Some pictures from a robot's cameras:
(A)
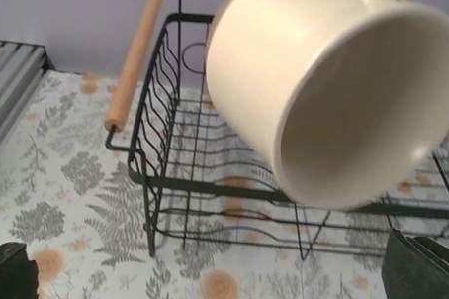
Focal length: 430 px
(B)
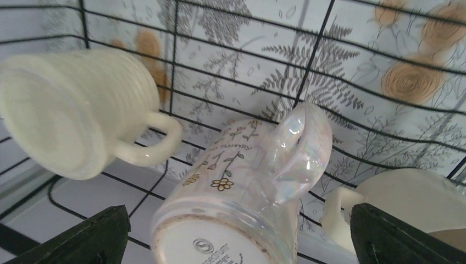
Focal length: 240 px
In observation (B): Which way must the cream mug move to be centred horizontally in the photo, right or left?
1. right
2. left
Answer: 1
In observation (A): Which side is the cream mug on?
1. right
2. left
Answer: 1
